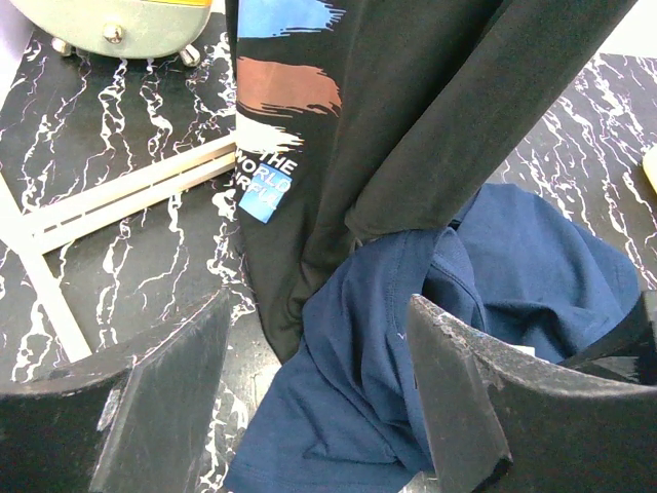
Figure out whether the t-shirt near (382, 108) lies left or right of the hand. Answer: Right.
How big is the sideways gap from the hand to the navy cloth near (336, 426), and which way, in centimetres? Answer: 1.4 cm to the right.
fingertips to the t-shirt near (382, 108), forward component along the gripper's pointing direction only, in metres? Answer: 0.143 m.
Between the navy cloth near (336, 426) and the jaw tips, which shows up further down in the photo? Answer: The navy cloth near (336, 426).
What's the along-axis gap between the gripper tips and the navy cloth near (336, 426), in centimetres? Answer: 1.7 cm.
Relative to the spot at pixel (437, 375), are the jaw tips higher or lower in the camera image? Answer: Higher.
